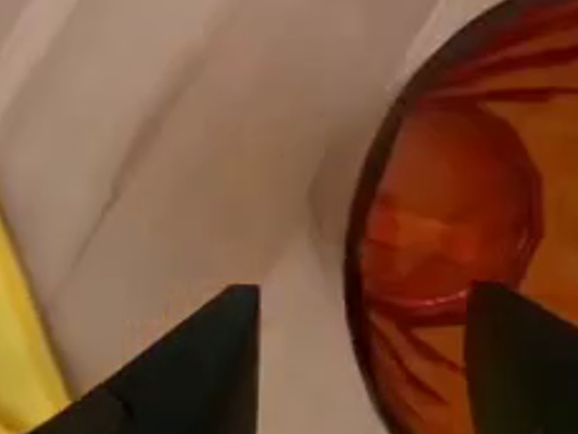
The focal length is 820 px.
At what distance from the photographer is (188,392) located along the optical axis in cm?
7.2

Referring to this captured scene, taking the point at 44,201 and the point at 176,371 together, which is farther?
the point at 44,201

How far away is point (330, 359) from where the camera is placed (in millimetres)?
237

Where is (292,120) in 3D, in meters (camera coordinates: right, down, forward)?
(0.001, -0.027, 0.229)

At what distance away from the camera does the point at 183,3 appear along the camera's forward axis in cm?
22.2

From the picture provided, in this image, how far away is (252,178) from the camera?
0.23m

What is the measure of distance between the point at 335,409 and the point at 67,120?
111mm

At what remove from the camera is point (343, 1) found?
0.747 feet

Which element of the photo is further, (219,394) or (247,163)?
(247,163)

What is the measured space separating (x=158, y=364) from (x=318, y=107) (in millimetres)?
159

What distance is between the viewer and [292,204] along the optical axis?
0.759 ft

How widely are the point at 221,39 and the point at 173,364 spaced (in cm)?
15.9

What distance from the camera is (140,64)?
0.22 m

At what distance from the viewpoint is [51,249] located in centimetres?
22.4

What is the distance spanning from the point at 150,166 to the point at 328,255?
56 millimetres

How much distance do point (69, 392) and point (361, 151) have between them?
105 mm

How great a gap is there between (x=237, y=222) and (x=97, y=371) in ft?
0.18

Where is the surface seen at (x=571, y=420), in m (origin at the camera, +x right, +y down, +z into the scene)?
(0.025, 0.018, 0.073)

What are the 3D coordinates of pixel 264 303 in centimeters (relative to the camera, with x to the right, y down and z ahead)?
(-0.7, 2.4, 23.3)

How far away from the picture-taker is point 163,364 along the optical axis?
79mm
